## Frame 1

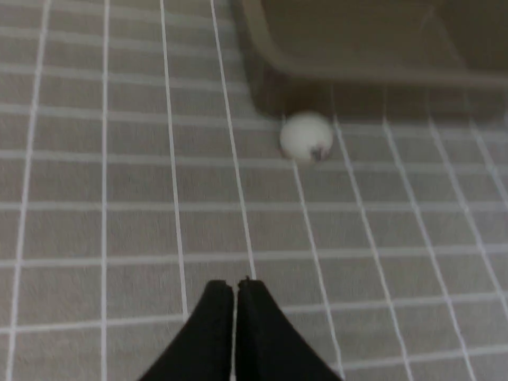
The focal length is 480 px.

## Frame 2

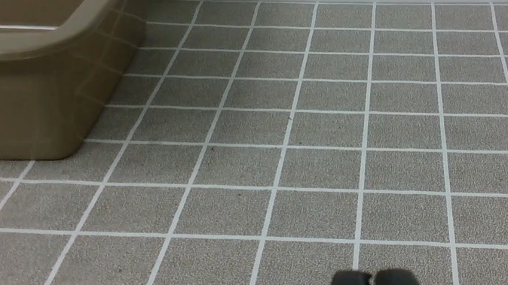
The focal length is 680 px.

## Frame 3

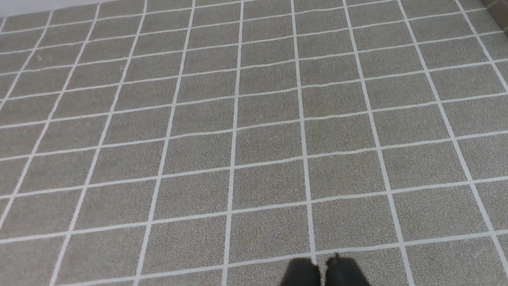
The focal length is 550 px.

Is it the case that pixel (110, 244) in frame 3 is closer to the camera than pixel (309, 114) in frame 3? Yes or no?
yes

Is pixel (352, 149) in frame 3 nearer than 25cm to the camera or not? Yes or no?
no

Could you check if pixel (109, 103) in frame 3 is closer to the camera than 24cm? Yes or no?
no

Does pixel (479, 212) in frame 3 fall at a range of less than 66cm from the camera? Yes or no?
yes

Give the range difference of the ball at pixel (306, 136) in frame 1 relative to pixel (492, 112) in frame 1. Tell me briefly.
Depth difference is -9cm.

